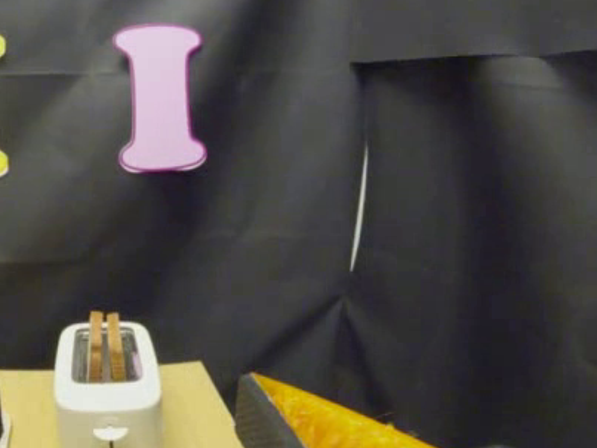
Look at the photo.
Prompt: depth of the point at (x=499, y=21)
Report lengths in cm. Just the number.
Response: 64.1

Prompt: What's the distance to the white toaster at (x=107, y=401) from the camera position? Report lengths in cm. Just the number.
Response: 45.2

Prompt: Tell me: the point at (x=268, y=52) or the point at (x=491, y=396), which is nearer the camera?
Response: point at (x=491, y=396)

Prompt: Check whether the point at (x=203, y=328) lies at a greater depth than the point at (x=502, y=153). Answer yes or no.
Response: Yes

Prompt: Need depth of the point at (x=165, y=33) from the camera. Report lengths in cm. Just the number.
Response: 81.0

